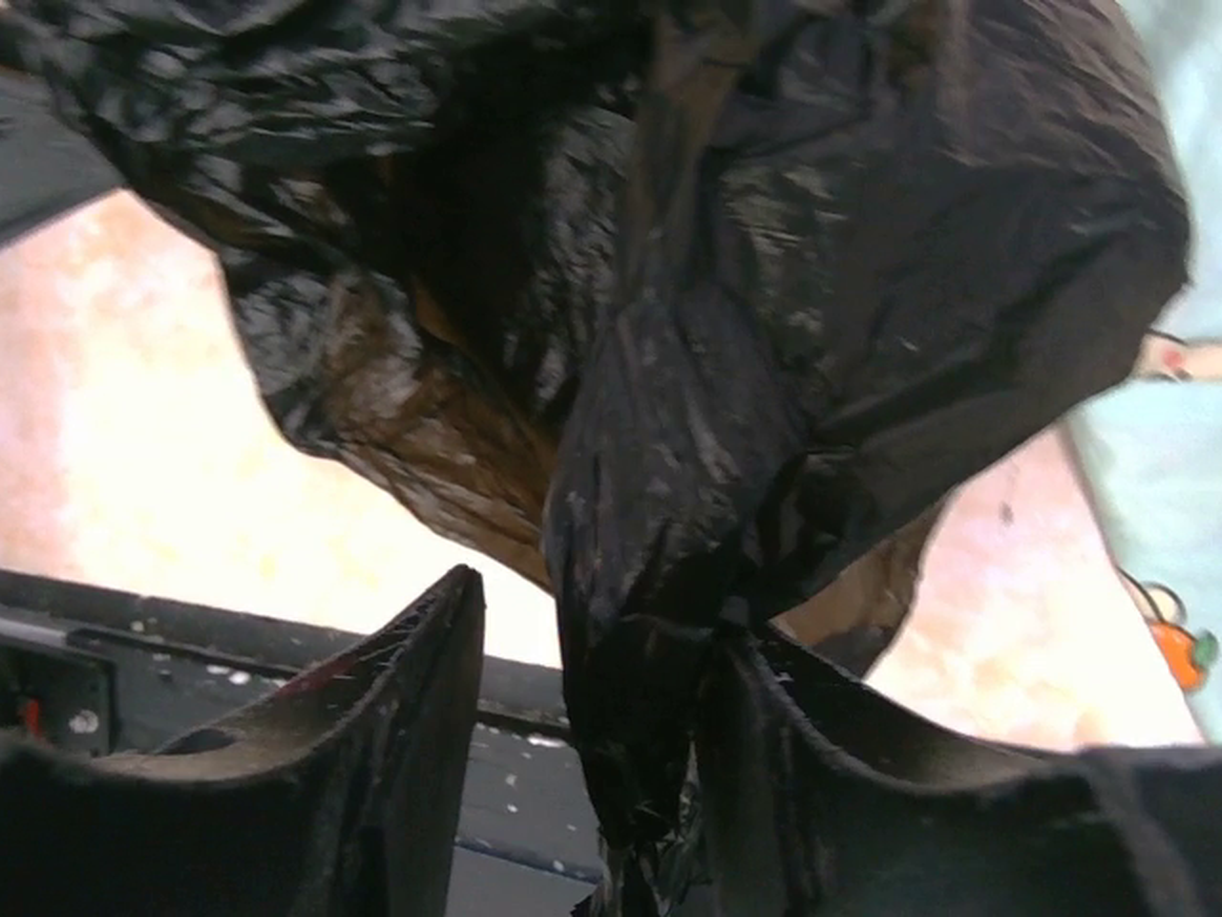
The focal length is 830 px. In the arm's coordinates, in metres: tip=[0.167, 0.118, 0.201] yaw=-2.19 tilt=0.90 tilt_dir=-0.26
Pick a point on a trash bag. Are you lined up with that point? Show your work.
Trash bag: pixel (690, 262)
Spot straight below the gripper: (785, 496)
Error right in the image: about 0.028 m, ignoring height (the point only appears left of the landing spot because of the viewpoint)
Error up in the image: about 0.049 m
Image right, in the arm's axes = (cos(yaw), sin(yaw)) = (cos(-2.19), sin(-2.19)) = (-0.580, -0.814)
Image up, in the arm's axes = (-sin(yaw), cos(yaw)) = (0.814, -0.580)
Move = error right * image right + error up * image up = 0.028 * (-0.580, -0.814) + 0.049 * (0.814, -0.580) = (0.024, -0.051) m
Goal = tip + move = (0.167, 0.118) + (0.024, -0.051) = (0.191, 0.067) m
Distance to move = sqrt(0.024^2 + (-0.051)^2) = 0.056 m
Lined up (within 0.02 m)? 0.056 >= 0.02, so no
